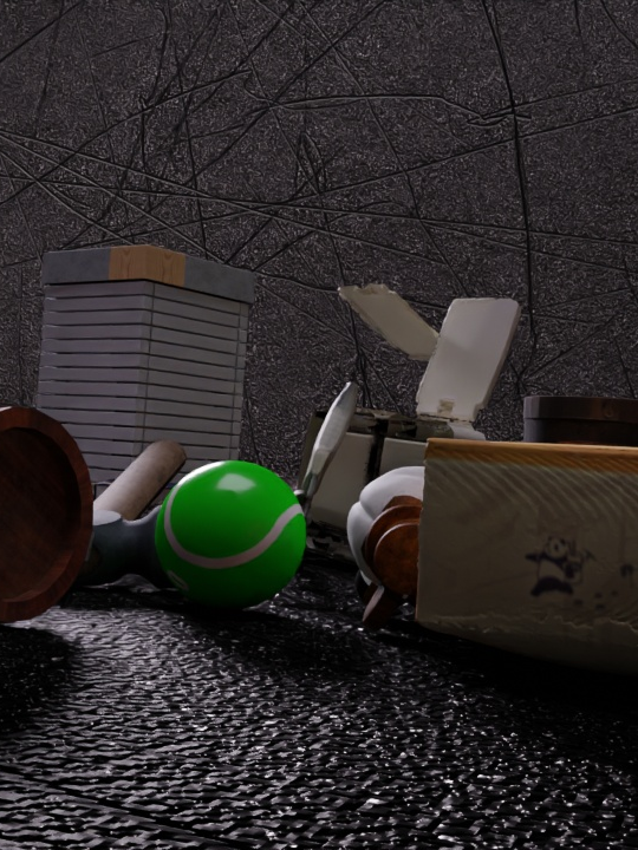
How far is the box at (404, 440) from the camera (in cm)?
68.5
